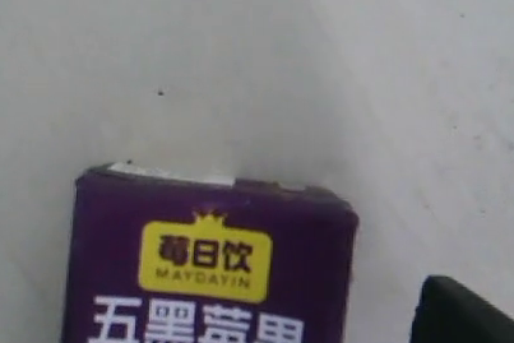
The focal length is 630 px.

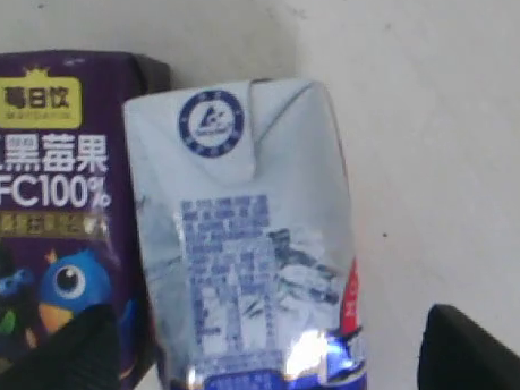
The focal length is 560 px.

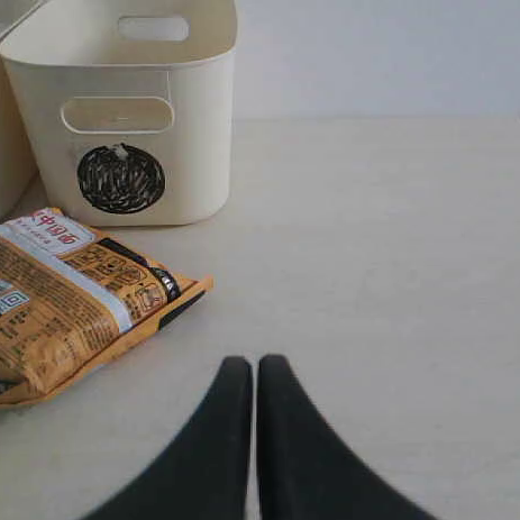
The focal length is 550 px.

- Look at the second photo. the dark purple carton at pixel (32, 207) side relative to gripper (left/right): Left
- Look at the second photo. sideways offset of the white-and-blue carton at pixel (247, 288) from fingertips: Left 0.005 m
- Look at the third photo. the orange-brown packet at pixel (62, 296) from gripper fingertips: 0.254 m
